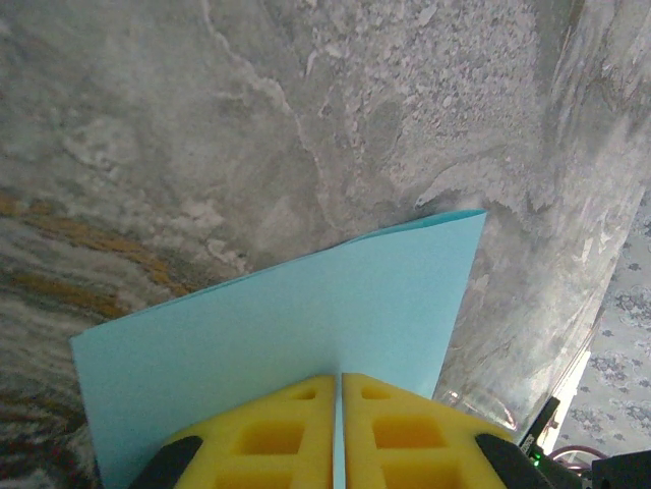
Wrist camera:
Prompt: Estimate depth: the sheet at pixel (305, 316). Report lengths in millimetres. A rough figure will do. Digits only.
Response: 78

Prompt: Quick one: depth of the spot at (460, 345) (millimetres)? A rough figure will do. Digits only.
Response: 156

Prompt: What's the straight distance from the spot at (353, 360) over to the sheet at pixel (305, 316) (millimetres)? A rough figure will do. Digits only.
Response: 25

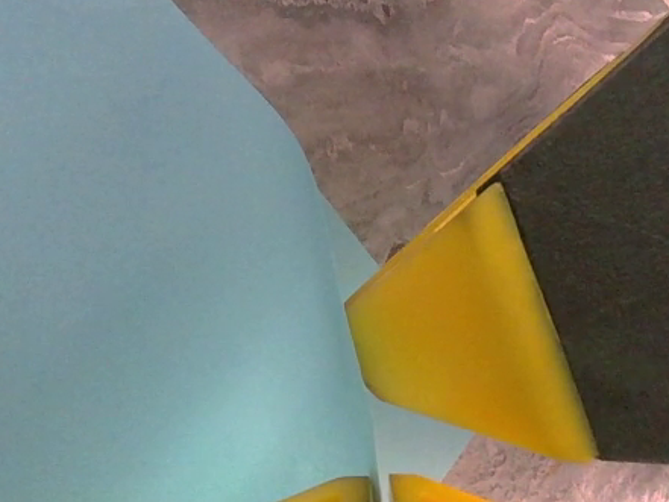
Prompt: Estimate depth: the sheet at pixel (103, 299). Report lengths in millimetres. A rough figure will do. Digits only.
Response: 112

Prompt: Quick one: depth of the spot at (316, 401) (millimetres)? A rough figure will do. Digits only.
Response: 128

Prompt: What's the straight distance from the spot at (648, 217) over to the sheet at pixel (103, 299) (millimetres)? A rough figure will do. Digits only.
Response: 92

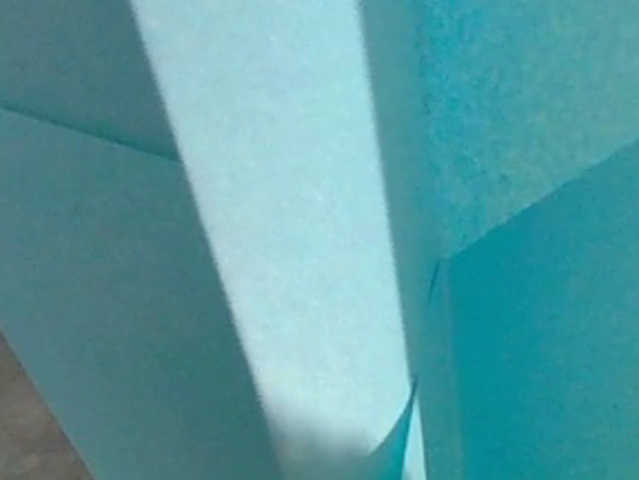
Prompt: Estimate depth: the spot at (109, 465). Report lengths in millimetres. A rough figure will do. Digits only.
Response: 84

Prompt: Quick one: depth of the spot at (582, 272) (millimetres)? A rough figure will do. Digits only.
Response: 72

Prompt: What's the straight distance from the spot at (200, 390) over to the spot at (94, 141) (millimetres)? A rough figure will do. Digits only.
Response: 22

